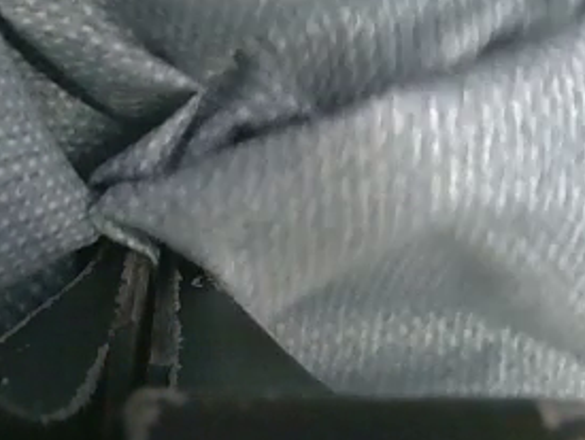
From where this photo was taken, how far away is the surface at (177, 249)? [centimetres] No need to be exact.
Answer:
12 cm
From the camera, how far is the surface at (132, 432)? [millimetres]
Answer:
35 mm
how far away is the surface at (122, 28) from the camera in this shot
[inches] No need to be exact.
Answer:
5 in
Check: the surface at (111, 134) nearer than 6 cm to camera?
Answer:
No
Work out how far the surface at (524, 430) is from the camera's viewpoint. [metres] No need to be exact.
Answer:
0.03 m
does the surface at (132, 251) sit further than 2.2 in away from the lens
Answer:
Yes
